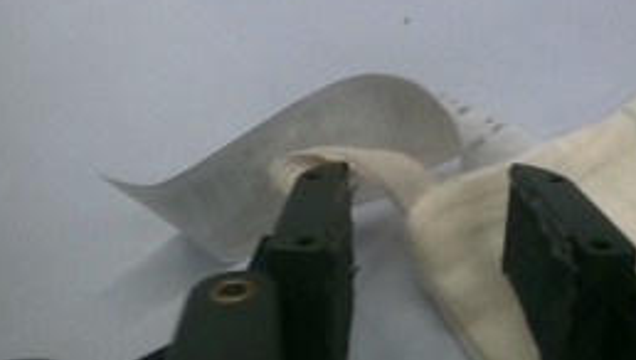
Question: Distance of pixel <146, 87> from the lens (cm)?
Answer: 16.1 cm

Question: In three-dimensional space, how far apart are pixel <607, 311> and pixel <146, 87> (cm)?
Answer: 13.4 cm

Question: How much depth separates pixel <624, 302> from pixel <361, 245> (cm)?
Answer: 4.8 cm

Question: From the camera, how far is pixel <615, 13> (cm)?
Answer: 15.3 cm

